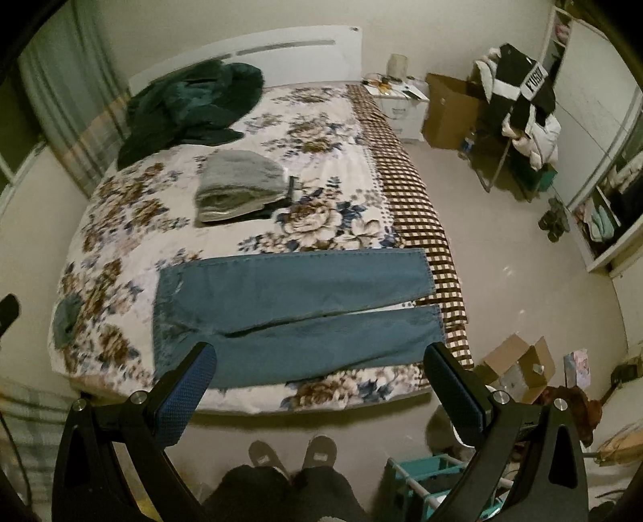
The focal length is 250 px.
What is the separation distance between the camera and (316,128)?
103.9cm

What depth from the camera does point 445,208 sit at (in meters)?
1.441

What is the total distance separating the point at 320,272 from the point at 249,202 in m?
0.316

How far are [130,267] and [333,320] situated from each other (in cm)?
75.0

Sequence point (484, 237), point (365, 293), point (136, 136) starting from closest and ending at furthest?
point (365, 293)
point (136, 136)
point (484, 237)

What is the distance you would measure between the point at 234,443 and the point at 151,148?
1.538m

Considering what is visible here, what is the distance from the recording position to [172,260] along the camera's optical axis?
28.48 inches

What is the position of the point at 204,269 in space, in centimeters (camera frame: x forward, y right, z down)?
(69.8, -35.0, -1.1)

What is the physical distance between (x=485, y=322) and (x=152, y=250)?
61.98 inches

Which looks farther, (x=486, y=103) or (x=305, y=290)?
(x=486, y=103)

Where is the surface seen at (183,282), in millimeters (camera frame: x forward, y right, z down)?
(683, -420, 28)

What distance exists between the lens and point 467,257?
1.276m

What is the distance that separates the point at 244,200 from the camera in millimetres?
722

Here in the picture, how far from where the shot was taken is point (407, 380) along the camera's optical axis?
576 millimetres

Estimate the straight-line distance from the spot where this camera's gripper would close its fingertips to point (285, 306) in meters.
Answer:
0.523

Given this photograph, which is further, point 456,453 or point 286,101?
point 286,101

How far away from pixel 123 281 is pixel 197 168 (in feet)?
1.884

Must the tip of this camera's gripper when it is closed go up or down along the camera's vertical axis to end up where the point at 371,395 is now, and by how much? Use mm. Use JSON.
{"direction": "down", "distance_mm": 275}

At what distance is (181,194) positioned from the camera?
33.81 inches

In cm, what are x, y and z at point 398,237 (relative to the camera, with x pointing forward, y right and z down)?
(72.8, 23.9, -10.7)

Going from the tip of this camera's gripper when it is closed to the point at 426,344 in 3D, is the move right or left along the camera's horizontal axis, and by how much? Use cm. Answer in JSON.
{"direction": "right", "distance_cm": 28.1}

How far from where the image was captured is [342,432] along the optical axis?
2.877 feet

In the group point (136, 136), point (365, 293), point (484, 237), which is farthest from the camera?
point (484, 237)

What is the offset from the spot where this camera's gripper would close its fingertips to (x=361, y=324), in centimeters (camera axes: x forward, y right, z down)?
(49.2, 10.4, 9.6)

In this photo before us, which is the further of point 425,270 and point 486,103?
point 486,103

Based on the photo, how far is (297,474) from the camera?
2.541 ft

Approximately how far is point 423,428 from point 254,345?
83.8 centimetres
